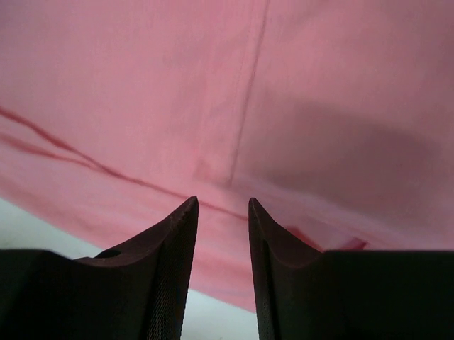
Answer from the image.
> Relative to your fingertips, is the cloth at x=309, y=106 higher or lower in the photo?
Higher
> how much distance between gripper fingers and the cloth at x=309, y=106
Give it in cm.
About 6.8cm
